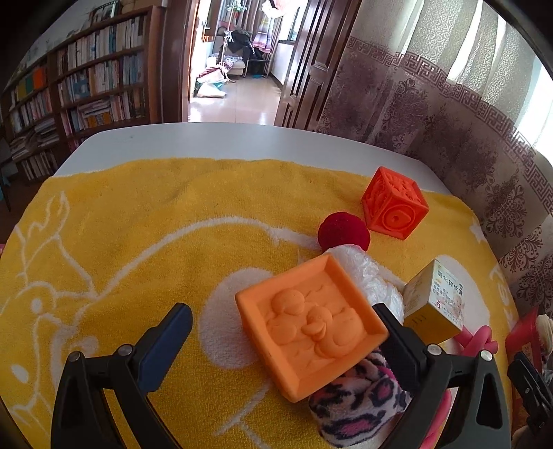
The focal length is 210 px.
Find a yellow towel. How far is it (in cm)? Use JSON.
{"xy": [138, 235], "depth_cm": 14.9}
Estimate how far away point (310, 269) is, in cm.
10.2
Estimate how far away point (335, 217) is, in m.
0.160
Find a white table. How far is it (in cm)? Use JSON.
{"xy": [207, 138], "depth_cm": 27.0}
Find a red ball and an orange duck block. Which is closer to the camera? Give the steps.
Red ball: pixel (344, 231), depth ≈ 15.5 cm
Orange duck block: pixel (311, 328), depth ≈ 8.2 cm
Depths: 8.2 < 15.5
Closer: orange duck block
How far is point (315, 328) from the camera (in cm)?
8.2
